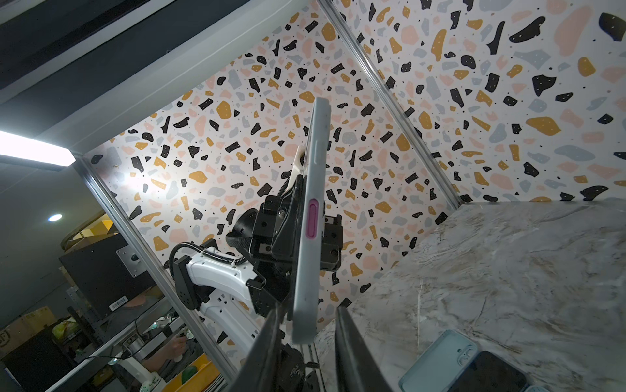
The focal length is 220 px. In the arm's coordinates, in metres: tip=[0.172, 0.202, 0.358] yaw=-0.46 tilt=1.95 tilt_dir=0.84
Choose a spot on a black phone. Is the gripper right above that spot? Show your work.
Black phone: pixel (487, 374)
Going straight down, the gripper lands: below the picture
Offset right in the picture ≈ 0.119 m
Offset up in the picture ≈ 0.242 m
Picture right, in the arm's axes = (cos(yaw), sin(yaw)) = (cos(-0.46), sin(-0.46)) = (0.896, -0.444)
Picture up, in the arm's axes = (-sin(yaw), cos(yaw)) = (0.444, 0.896)
Move = offset right * picture right + offset up * picture up = 0.119 * (0.896, -0.444) + 0.242 * (0.444, 0.896) = (0.214, 0.164) m
Goal = tip + move = (0.172, 0.202) + (0.214, 0.164) = (0.386, 0.366) m
Length of the move = sqrt(0.214^2 + 0.164^2) = 0.270 m
Lined up (within 0.02 m)? 0.270 >= 0.02, so no
